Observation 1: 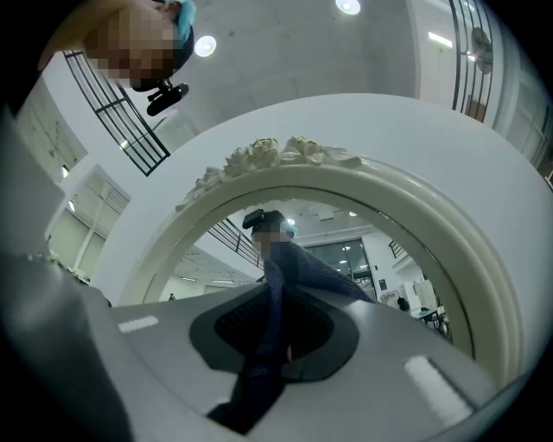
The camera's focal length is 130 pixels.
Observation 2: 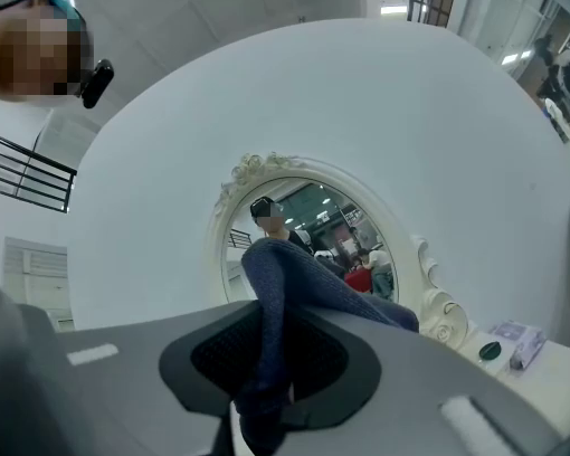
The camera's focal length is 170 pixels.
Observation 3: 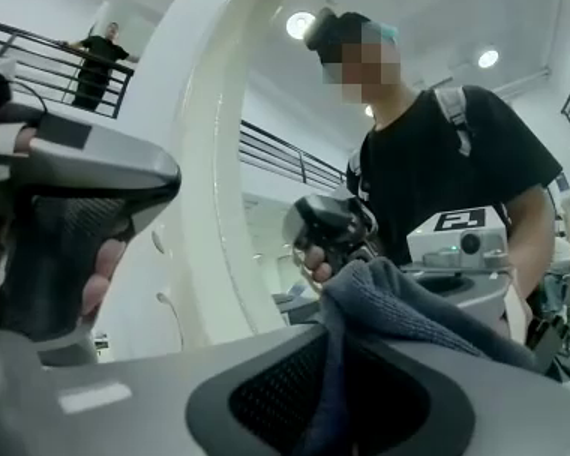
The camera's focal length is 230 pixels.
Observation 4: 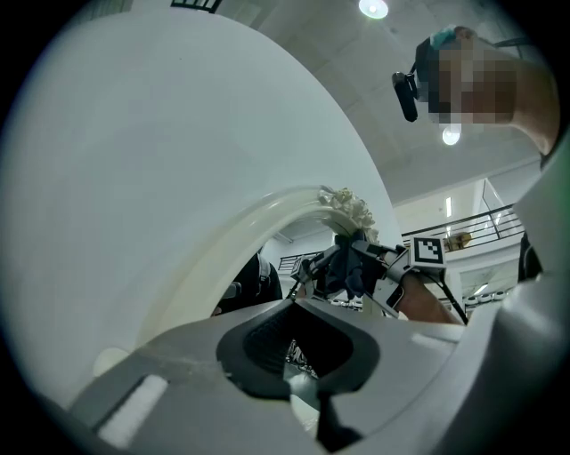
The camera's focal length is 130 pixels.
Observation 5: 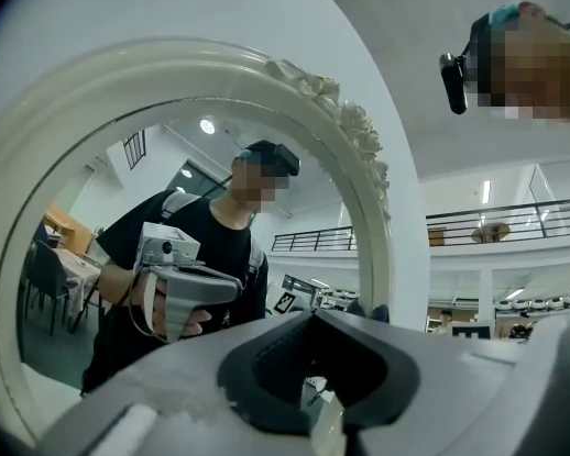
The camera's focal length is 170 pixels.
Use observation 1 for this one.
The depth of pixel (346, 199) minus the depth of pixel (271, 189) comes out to -5.9 cm.
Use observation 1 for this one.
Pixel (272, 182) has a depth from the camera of 19.9 cm.
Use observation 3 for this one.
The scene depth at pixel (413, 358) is 6.6 cm.
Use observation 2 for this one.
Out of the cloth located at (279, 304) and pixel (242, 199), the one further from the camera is pixel (242, 199).
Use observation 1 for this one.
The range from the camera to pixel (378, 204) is 11.9 cm.
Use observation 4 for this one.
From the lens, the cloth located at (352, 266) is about 28.0 cm away.
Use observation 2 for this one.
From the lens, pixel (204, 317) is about 7.5 cm away.
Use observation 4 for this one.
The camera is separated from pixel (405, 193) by 324.9 cm.
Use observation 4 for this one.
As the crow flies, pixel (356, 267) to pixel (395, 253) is 8.9 cm.
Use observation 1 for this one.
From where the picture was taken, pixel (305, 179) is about 17.4 cm away.
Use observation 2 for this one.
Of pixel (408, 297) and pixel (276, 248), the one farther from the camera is pixel (408, 297).
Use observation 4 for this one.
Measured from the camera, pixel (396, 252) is 21.3 cm away.
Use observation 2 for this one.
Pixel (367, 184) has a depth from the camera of 41.4 cm.
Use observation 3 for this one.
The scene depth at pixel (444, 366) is 5.7 cm.
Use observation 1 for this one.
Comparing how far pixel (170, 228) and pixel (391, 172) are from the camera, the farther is pixel (170, 228).
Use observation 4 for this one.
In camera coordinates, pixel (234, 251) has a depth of 11.9 cm.
